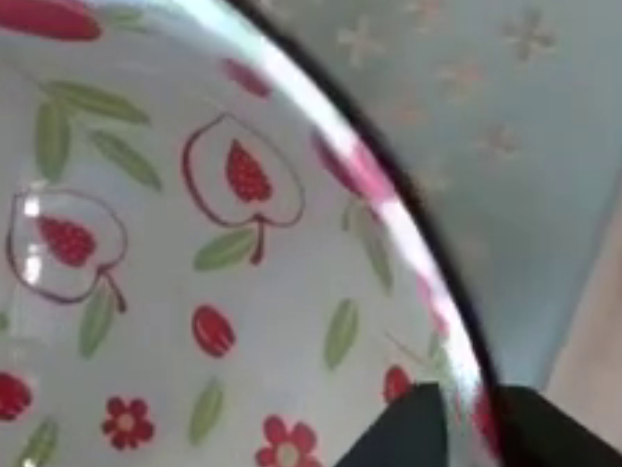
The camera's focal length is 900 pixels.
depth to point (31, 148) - 139 millimeters.
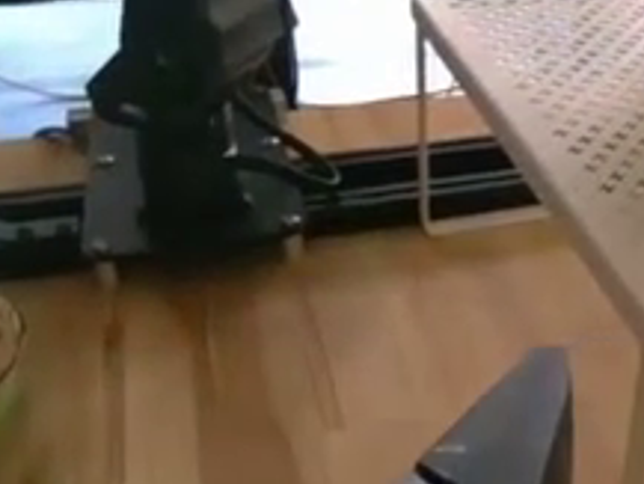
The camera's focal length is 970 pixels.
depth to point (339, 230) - 625 millimeters.
